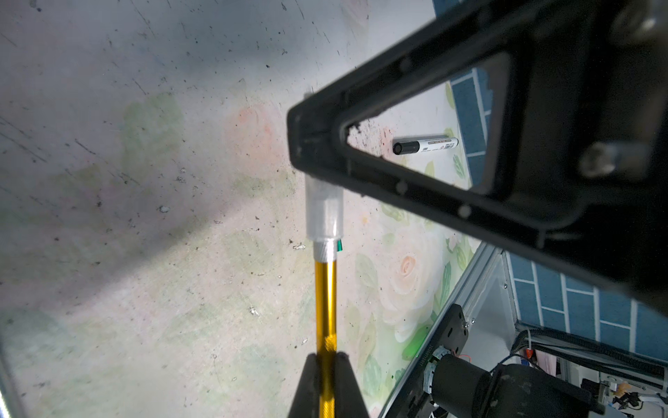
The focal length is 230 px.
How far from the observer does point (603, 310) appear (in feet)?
1.358

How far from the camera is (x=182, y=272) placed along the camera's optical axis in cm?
14.6

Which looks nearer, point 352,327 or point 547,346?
point 352,327

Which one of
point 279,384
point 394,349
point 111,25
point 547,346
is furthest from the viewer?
point 547,346

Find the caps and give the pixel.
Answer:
(324,209)

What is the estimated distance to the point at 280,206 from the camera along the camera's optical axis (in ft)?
0.605

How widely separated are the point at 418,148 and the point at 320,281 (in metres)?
0.243

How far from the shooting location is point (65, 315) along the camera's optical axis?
4.59 inches

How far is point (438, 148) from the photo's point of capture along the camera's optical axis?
308 mm

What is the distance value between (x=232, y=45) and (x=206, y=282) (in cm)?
14.9

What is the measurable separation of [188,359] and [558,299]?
0.631m

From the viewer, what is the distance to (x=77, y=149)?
11.7cm

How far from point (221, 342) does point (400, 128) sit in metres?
0.261

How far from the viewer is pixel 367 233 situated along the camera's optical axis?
0.245 m

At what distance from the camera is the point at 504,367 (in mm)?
267

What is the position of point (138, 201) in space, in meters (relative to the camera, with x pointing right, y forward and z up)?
(-0.106, 0.132, 0.012)

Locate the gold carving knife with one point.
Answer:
[326,300]

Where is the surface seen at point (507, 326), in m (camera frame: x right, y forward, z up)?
(0.396, 0.512, -0.211)

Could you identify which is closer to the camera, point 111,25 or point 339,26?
point 111,25
